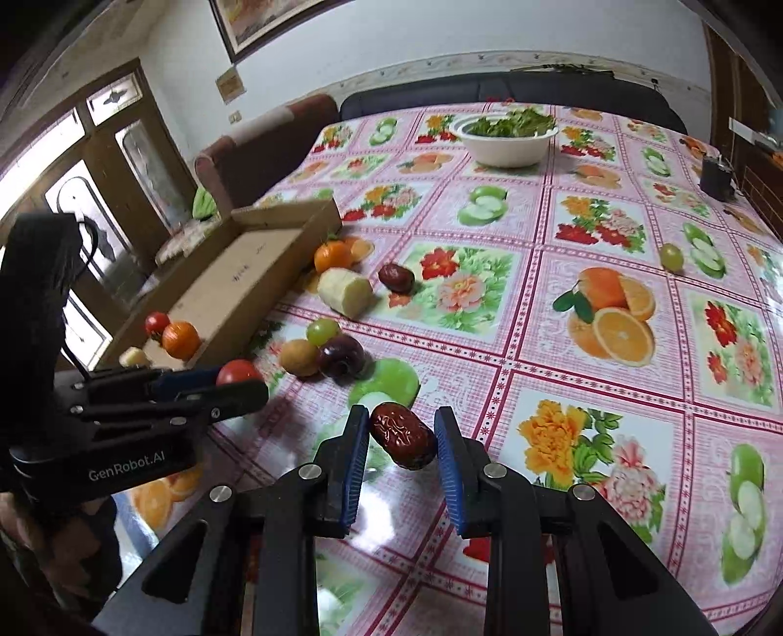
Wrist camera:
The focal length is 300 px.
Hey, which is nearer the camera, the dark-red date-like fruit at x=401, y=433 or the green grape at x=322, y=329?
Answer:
The dark-red date-like fruit.
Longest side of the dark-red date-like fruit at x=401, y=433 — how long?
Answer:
1.2 inches.
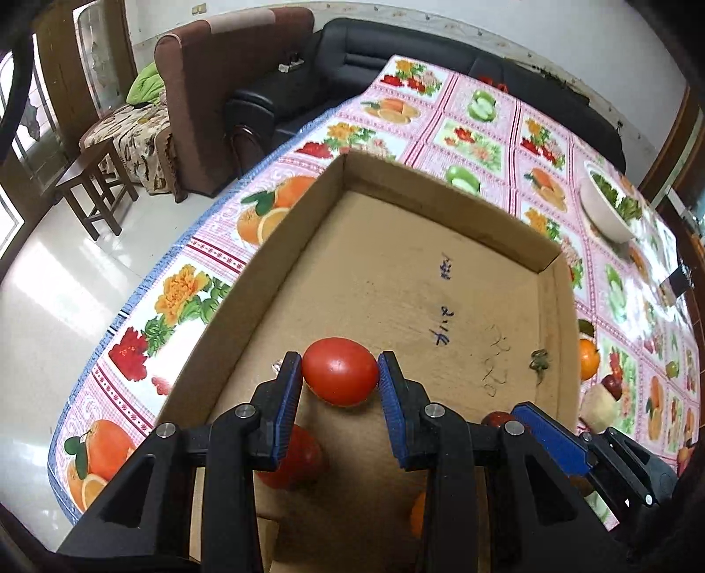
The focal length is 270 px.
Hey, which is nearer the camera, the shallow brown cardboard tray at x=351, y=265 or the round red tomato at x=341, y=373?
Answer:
The round red tomato.
